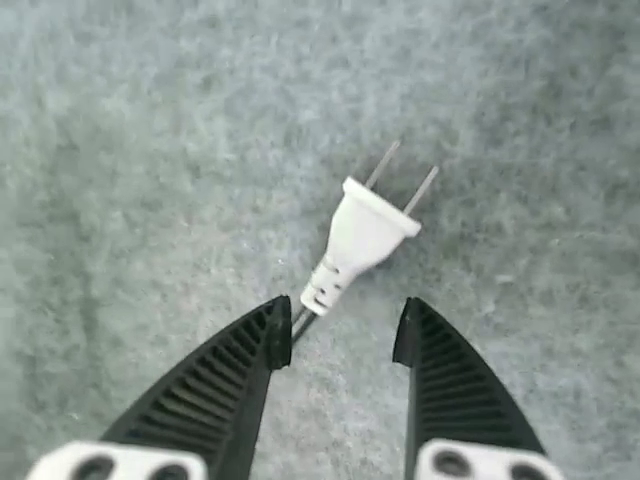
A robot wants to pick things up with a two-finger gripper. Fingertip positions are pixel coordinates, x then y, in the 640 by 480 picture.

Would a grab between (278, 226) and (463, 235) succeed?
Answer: Yes

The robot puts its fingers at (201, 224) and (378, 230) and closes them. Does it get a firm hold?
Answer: No

